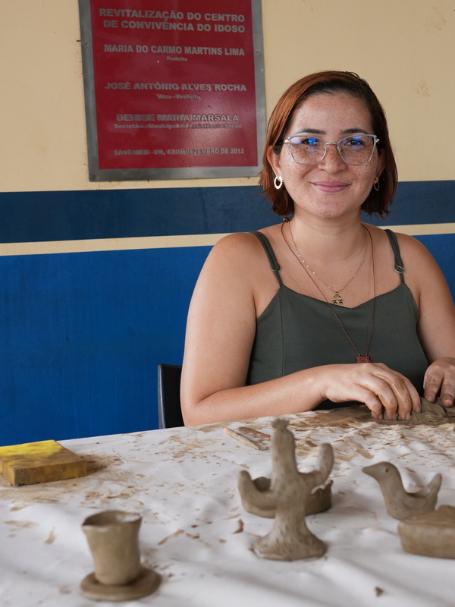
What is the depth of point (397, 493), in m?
0.885
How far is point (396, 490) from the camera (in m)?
0.885
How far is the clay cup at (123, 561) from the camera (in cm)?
75.2
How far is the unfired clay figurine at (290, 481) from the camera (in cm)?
81.8
